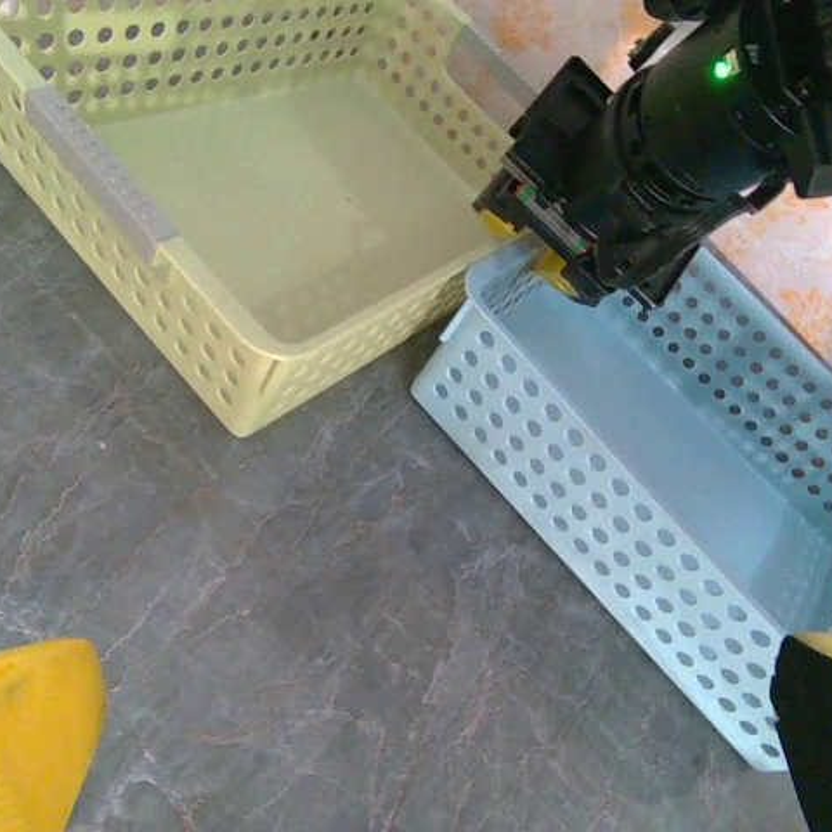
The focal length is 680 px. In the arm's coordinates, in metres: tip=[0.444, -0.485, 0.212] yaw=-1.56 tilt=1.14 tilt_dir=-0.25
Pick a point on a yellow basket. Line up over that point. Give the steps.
Yellow basket: pixel (262, 169)
Spot straight below the gripper: (176, 807)
Error right in the picture: about -0.019 m (as if seen from straight overhead; perspective puts the point's pixel right of the landing spot)
Error up in the picture: about 0.329 m
Picture right, in the arm's axes = (cos(yaw), sin(yaw)) = (cos(-1.56), sin(-1.56)) = (0.011, -1.000)
Picture up, in the arm's axes = (-sin(yaw), cos(yaw)) = (1.000, 0.011)
Move = error right * picture right + error up * picture up = -0.019 * (0.011, -1.000) + 0.329 * (1.000, 0.011) = (0.329, 0.023) m
New position = tip + move = (0.444, -0.485) + (0.329, 0.023) = (0.773, -0.462) m
Length of the move = sqrt(0.329^2 + 0.023^2) = 0.330 m
Lined up before moving (within 0.02 m)? 0.330 >= 0.02, so no
